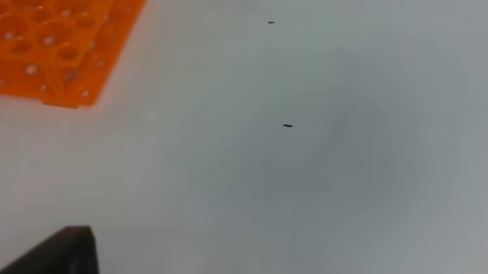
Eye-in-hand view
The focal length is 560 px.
> Advance the TCP 100mm along its approach direction: would it remain short of the rack at (x=51, y=25)? Reply YES or NO.
YES
> Test item: indicate whether the rack at (x=51, y=25) is located left or right of the gripper. Use a full sentence.
Measured against the claw, the rack at (x=51, y=25) lies left.
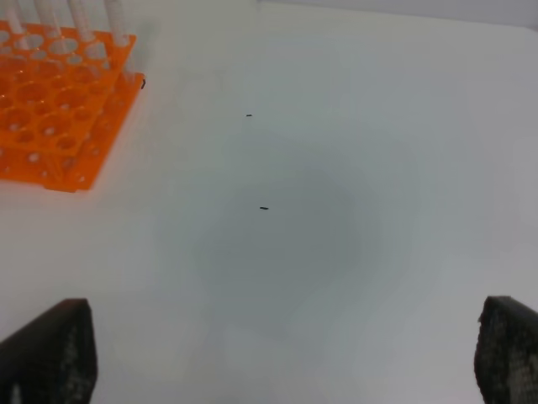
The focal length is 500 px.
> Advance the TCP 500mm along its approach direction: would it remain short of the rack at (x=59, y=110)? Reply YES or NO.
NO
> Test item: indicate whether the rack at (x=59, y=110) is located left or right of the gripper. Use a full sentence.
Measured against the claw, the rack at (x=59, y=110) lies left.
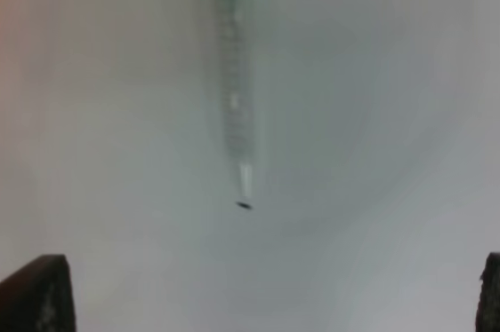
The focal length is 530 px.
> Advance the TCP 200mm along its approach direction: would it remain short of the tube at (x=233, y=74)? Reply YES or NO.
NO
> Test item: indicate whether the tube at (x=233, y=74) is located left or right of the gripper. Use a full sentence.
Measured against the claw, the tube at (x=233, y=74) lies left.
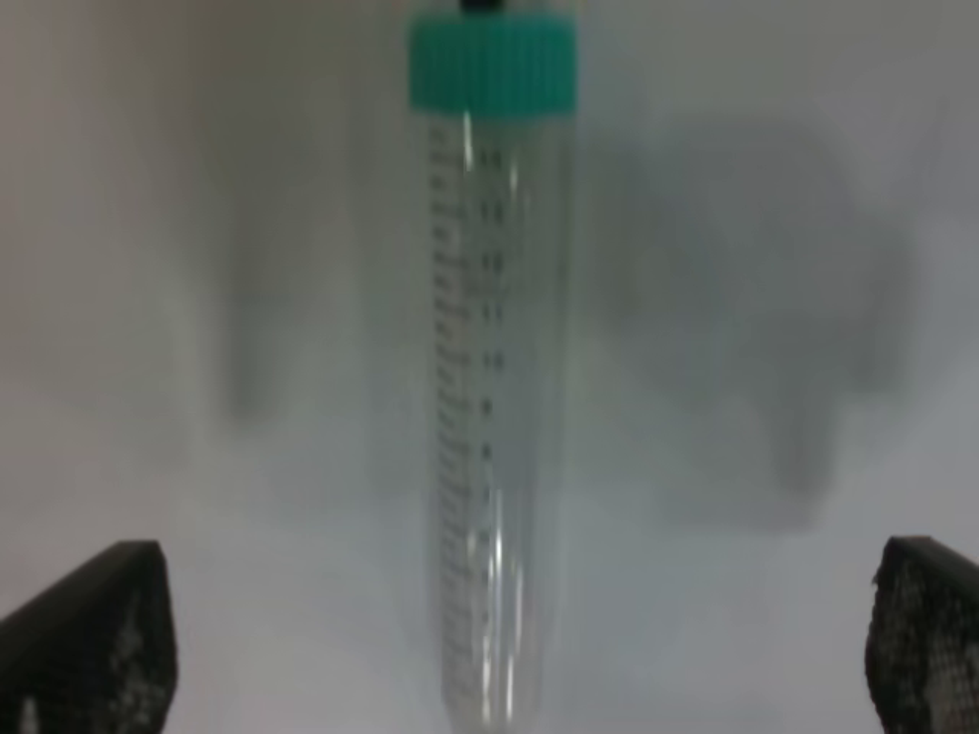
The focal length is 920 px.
> Advance the TCP 10mm along its approach direction: would it remain short of the test tube at (x=493, y=384)? Reply YES or NO.
YES
